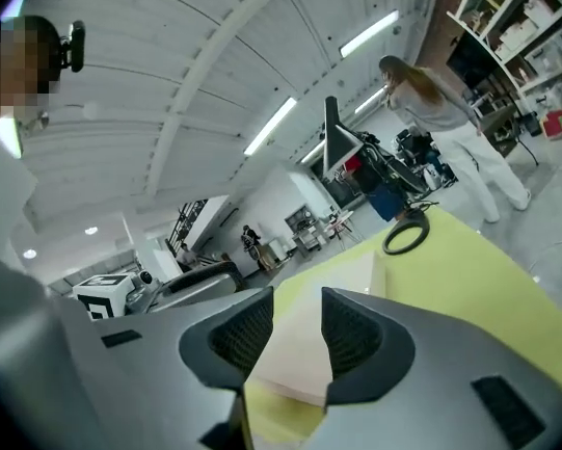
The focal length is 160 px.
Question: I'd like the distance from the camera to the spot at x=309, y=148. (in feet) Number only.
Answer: 15.3

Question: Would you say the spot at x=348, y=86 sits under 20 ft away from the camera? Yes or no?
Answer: Yes.

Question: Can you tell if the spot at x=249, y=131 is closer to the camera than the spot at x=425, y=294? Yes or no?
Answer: No.

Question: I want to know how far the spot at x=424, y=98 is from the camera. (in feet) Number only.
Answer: 2.1

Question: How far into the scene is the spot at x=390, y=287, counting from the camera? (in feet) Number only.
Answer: 0.9

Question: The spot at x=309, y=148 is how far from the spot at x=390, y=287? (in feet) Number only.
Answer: 16.9

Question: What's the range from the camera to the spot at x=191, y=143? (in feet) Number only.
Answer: 6.8

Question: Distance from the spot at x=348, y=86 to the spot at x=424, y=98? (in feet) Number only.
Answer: 10.2

